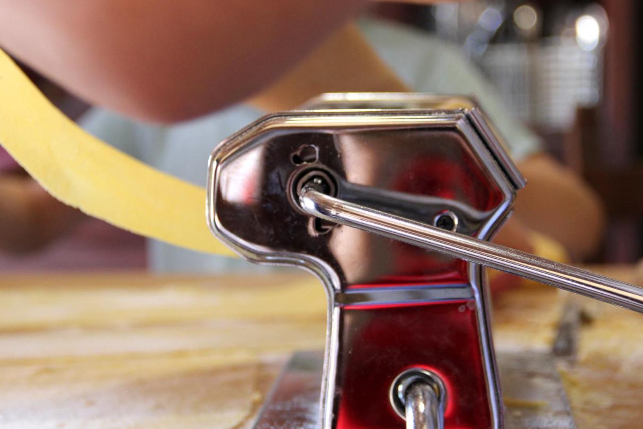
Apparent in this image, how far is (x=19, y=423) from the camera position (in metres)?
0.28

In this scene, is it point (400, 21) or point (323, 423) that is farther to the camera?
point (400, 21)

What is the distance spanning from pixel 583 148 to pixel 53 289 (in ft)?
3.09

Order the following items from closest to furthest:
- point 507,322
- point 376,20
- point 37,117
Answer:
point 37,117
point 507,322
point 376,20

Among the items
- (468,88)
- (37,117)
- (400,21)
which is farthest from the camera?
(400,21)

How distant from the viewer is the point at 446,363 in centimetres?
22

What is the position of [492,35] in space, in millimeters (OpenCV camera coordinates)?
(660, -687, 2619)

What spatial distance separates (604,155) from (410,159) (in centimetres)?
219

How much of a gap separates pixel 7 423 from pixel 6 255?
1.24 metres

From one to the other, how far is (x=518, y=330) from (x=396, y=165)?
11.0 inches

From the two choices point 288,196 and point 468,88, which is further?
point 468,88

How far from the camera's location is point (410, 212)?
217 millimetres

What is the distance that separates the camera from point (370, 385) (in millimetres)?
222

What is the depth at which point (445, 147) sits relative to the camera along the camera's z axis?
0.21m

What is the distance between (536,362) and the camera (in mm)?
322

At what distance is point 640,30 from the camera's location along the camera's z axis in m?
2.18

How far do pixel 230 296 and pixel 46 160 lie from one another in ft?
1.25

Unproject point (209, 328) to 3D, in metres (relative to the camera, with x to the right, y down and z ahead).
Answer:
(-0.08, 0.08, 0.49)

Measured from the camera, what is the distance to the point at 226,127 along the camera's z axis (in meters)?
1.03

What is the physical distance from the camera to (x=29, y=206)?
4.31 ft

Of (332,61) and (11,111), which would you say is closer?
(11,111)

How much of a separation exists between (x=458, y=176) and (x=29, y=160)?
16cm

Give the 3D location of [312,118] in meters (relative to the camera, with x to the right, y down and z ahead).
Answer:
(0.00, -0.03, 0.21)
